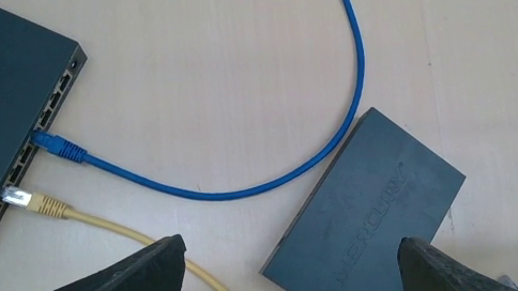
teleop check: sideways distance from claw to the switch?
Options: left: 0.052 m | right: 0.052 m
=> right: 0.052 m
